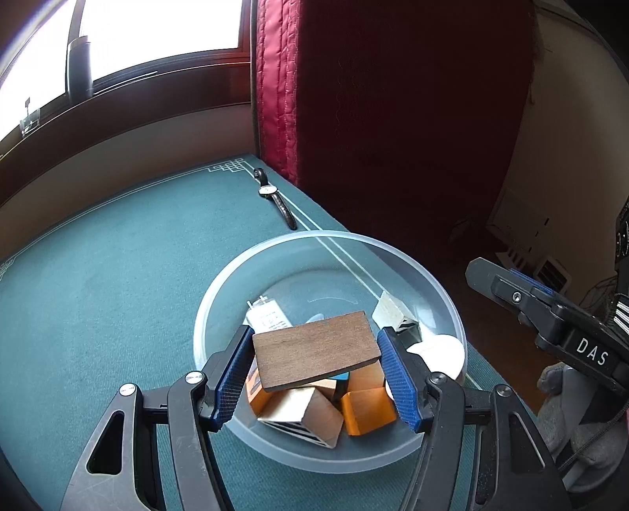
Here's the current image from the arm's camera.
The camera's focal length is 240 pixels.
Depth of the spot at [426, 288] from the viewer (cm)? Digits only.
22.6
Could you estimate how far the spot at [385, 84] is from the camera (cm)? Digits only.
33.8
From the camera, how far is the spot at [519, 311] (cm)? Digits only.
9.1
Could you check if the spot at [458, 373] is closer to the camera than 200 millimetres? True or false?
True
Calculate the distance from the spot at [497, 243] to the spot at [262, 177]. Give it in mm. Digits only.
1898
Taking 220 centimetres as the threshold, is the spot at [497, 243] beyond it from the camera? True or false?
False
